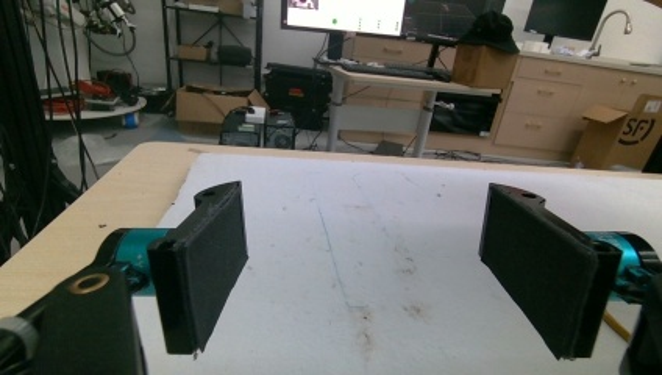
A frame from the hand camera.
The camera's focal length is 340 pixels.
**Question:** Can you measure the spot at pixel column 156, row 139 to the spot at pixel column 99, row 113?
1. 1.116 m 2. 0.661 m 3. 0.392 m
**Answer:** 3

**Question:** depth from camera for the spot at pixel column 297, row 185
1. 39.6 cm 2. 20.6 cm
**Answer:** 1

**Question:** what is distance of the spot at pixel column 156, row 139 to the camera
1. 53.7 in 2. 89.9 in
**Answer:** 2

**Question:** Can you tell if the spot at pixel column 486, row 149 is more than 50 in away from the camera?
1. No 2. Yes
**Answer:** 2

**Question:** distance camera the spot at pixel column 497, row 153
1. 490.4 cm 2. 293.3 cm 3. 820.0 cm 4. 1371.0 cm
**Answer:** 2

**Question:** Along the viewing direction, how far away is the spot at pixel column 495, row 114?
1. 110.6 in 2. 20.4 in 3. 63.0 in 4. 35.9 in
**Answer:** 1

